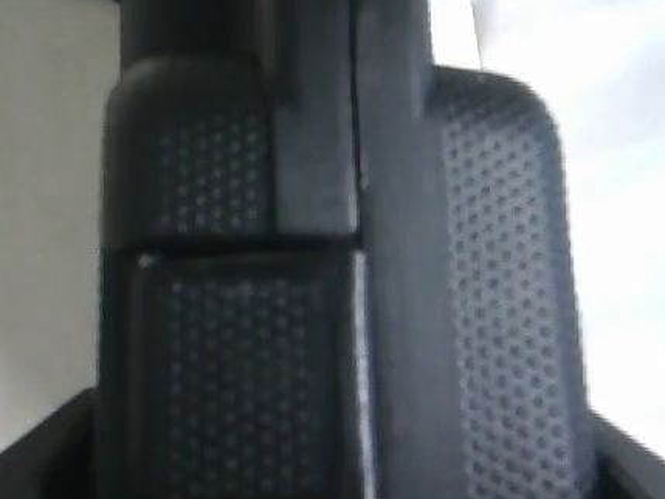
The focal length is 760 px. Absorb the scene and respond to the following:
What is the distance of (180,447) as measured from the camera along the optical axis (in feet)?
0.258

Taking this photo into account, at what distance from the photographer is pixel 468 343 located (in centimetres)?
8.6

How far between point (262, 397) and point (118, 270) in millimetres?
21

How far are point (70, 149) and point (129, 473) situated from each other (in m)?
0.219

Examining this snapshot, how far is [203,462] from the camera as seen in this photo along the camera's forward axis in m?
0.079

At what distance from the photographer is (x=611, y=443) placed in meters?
0.097

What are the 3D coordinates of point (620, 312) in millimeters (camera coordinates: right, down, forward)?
(169, 37, 460)

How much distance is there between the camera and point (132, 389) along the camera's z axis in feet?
0.261

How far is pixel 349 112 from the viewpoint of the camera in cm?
8.9

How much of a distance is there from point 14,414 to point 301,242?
0.193 metres

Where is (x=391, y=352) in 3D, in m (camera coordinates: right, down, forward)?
(0.006, 0.011, 0.085)

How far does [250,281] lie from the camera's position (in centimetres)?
8.3

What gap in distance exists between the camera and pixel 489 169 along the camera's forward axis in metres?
0.091

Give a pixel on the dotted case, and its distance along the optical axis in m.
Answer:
(344, 233), 0.086 m
